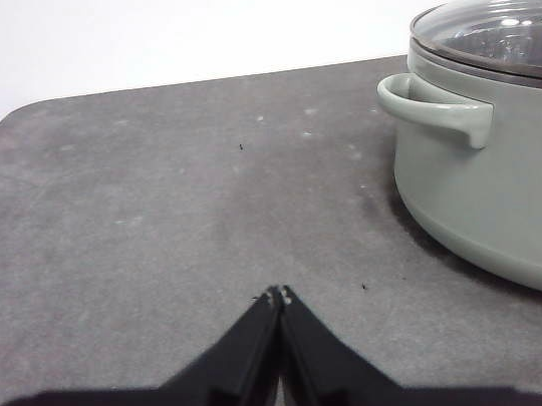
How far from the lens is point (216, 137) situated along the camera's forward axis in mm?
556

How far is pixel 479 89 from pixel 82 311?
28.2 centimetres

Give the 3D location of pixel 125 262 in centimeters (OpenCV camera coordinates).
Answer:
(-11.3, 4.6, 35.7)

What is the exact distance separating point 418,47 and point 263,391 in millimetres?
248

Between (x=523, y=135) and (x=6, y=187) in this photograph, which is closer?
(x=523, y=135)

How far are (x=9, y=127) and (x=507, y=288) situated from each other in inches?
26.54

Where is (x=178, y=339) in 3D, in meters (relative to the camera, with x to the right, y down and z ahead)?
(-0.058, 0.085, 0.284)

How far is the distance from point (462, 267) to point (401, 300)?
2.20 inches

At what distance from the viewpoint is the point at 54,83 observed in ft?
2.39

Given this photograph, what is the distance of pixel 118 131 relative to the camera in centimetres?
60.5

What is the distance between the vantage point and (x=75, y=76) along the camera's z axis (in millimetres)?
727

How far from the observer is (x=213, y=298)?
0.31 m

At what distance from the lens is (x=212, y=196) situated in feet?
1.42

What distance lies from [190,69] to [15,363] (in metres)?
0.57

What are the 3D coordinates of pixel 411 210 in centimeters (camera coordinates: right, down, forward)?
(10.5, 0.5, 34.0)

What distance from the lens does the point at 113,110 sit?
682 millimetres

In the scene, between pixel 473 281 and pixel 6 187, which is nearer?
pixel 473 281

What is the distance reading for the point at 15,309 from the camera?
322mm

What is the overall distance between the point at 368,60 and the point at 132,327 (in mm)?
621

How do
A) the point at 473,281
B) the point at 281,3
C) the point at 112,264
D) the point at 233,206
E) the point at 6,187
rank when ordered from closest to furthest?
the point at 473,281 → the point at 112,264 → the point at 233,206 → the point at 6,187 → the point at 281,3

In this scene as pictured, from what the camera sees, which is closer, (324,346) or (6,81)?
(324,346)

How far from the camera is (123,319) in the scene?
0.995 ft

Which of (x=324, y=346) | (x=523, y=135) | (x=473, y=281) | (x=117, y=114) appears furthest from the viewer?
(x=117, y=114)
